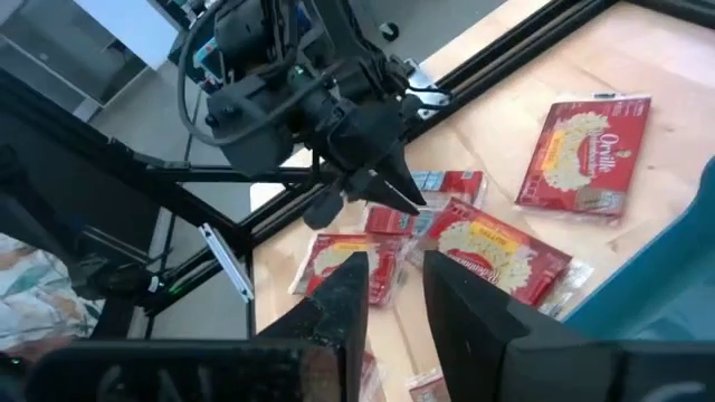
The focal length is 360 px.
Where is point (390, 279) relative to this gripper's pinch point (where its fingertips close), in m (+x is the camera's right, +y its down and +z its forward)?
(0.031, 0.080, 0.357)

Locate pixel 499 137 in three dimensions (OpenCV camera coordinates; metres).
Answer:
(0.198, -0.092, 0.506)

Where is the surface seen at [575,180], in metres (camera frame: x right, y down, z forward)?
(0.241, -0.026, 0.399)

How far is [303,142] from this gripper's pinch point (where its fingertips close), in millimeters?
268

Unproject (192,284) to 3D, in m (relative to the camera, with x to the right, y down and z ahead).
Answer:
(-0.333, 0.162, 0.723)

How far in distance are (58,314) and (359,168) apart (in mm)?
2332

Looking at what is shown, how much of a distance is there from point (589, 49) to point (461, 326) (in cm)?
57.7

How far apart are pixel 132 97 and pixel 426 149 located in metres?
5.970

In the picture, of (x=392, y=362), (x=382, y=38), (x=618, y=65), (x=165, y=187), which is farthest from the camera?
(x=382, y=38)

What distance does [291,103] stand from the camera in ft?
1.034

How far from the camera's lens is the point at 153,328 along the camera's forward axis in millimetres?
2200

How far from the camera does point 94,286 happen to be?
637 mm

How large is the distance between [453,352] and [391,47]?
262.3cm

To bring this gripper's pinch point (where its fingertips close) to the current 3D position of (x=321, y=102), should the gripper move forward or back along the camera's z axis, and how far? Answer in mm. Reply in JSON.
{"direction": "forward", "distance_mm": 233}

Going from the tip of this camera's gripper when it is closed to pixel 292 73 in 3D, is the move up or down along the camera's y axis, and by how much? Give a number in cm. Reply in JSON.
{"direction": "up", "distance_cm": 13.5}

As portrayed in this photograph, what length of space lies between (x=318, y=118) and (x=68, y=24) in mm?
5532

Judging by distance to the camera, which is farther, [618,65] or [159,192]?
[159,192]

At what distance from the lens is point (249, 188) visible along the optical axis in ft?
2.614

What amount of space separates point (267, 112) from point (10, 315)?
7.426ft

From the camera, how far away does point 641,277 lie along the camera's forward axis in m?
0.290

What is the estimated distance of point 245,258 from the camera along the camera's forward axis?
0.676 meters

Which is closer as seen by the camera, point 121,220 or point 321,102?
point 321,102

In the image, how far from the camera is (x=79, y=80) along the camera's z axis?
14.818 ft

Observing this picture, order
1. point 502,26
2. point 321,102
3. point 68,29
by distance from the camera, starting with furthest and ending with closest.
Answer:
point 68,29 > point 502,26 > point 321,102

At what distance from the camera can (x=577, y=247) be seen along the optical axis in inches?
14.67

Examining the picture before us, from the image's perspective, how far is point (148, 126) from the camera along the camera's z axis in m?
4.219

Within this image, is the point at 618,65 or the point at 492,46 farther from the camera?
the point at 492,46
